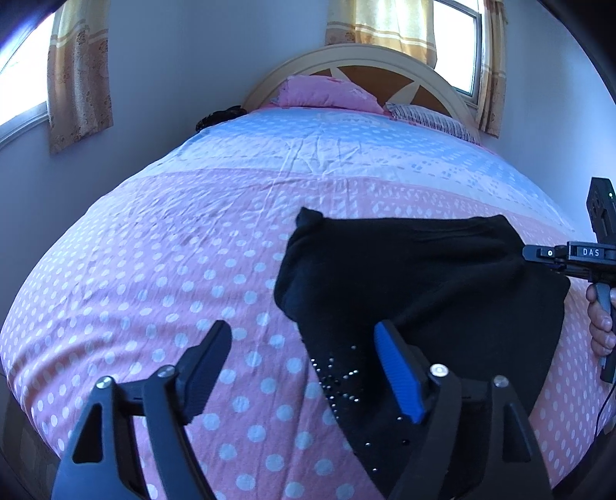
[request] Guess how far pixel column 480, row 314 is from the lens.
[reply] 0.117m.
[request] Guess how far pixel column 170, row 120 is from the lens.
[reply] 1.284m.
[request] Guess how far pixel column 213, row 399 is from the lens.
[reply] 0.110m.
[request] Guess how far pixel column 318, row 432 is from the lens.
[reply] 0.101m.
[request] Guess how far pixel column 455, row 248 is from the lens.
[reply] 0.150m.
[request] Guess how far pixel column 296, row 274 is from the lens.
[reply] 0.131m.
